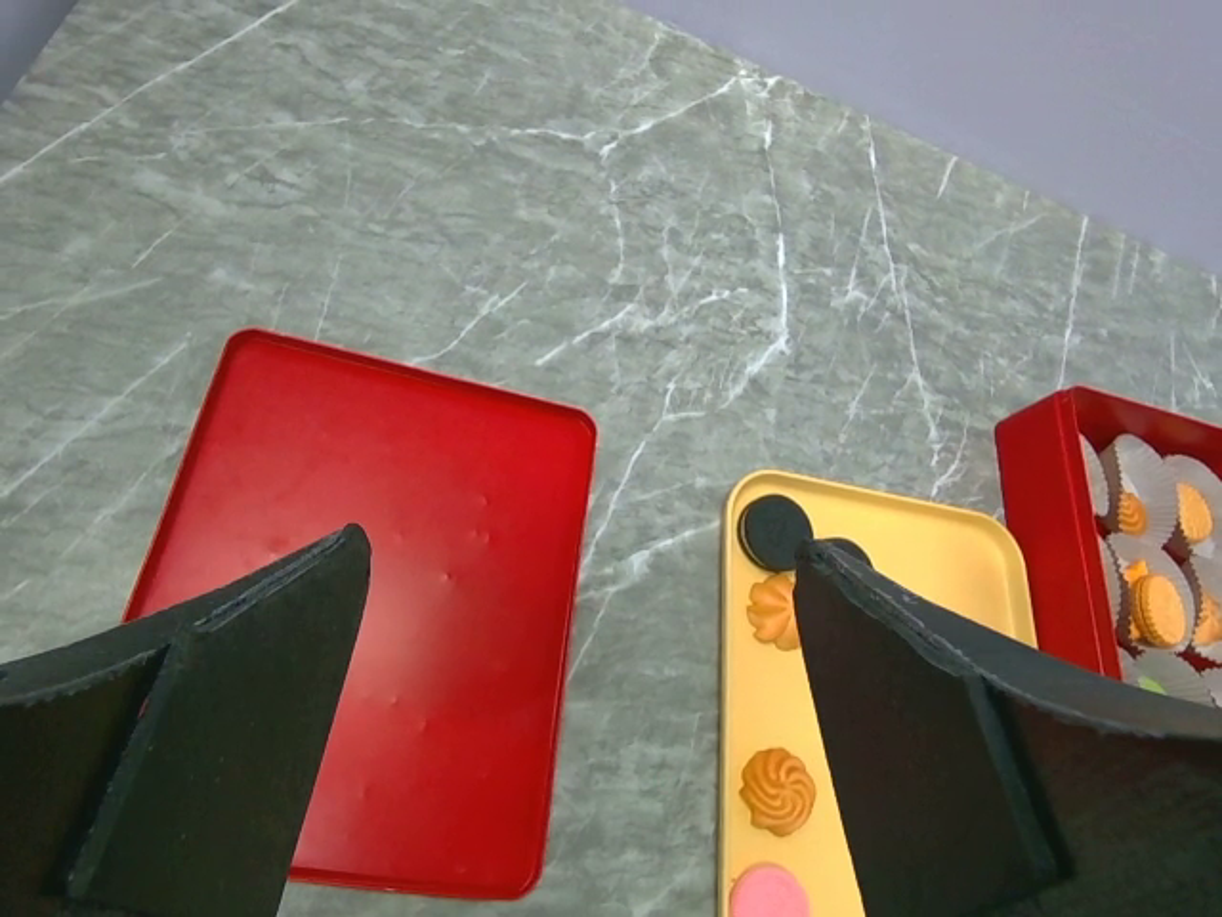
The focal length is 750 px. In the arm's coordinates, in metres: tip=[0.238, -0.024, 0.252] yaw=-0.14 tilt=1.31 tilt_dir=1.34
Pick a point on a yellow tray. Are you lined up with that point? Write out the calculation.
Yellow tray: at (951, 554)
Spot straight below the gripper: (425, 689)
Offset right in the image ≈ 0.327 m
Offset up in the image ≈ 0.102 m
Image right, in the arm's axes = (cos(yaw), sin(yaw)) = (cos(-0.14), sin(-0.14)) = (0.990, -0.140)
Image up, in the arm's axes = (-sin(yaw), cos(yaw)) = (0.140, 0.990)
Move = offset right × image right + offset up × image up = 0.327 × (0.990, -0.140) + 0.102 × (0.140, 0.990) = (0.338, 0.055) m
New position = tip + move = (0.238, -0.024) + (0.338, 0.055) = (0.576, 0.031) m
Length of the move = √(0.338² + 0.055²) = 0.342 m
Lined up (within 0.02 m)? 0.342 ≥ 0.02, so no
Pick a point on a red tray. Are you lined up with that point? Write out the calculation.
Red tray: at (464, 476)
Spot straight below the gripper: (425, 689)
Offset right in the image ≈ 0.009 m
Offset up in the image ≈ 0.111 m
Image right, in the arm's axes = (cos(yaw), sin(yaw)) = (cos(-0.14), sin(-0.14)) = (0.990, -0.140)
Image up, in the arm's axes = (-sin(yaw), cos(yaw)) = (0.140, 0.990)
Move = offset right × image right + offset up × image up = 0.009 × (0.990, -0.140) + 0.111 × (0.140, 0.990) = (0.024, 0.109) m
New position = tip + move = (0.238, -0.024) + (0.024, 0.109) = (0.262, 0.085) m
Length of the move = √(0.024² + 0.109²) = 0.112 m
Lined up (within 0.02 m)? 0.112 ≥ 0.02, so no
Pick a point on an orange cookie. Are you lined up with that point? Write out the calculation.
Orange cookie: at (778, 788)
Spot straight below the gripper: (425, 689)
Offset right in the image ≈ 0.182 m
Offset up in the image ≈ -0.041 m
Image right, in the arm's axes = (cos(yaw), sin(yaw)) = (cos(-0.14), sin(-0.14)) = (0.990, -0.140)
Image up, in the arm's axes = (-sin(yaw), cos(yaw)) = (0.140, 0.990)
Move = offset right × image right + offset up × image up = 0.182 × (0.990, -0.140) + (-0.041) × (0.140, 0.990) = (0.174, -0.066) m
New position = tip + move = (0.238, -0.024) + (0.174, -0.066) = (0.412, -0.090) m
Length of the move = √(0.174² + (-0.066)²) = 0.186 m
Lined up (within 0.02 m)? 0.186 ≥ 0.02, so no
